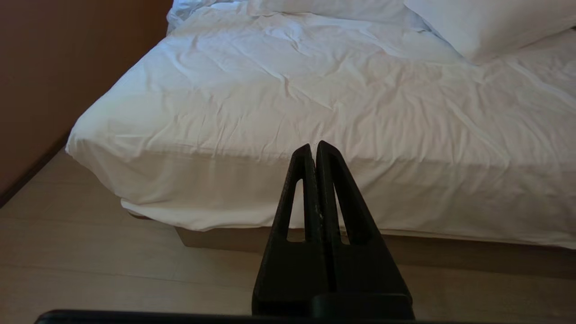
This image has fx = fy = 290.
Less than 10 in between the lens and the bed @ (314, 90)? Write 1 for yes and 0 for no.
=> 0
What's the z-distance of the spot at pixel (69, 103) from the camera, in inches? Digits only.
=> 63.8
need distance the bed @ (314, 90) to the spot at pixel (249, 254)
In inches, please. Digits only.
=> 25.4
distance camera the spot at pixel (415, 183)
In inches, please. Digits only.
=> 25.7
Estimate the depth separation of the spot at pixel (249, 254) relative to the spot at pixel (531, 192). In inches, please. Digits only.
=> 18.5
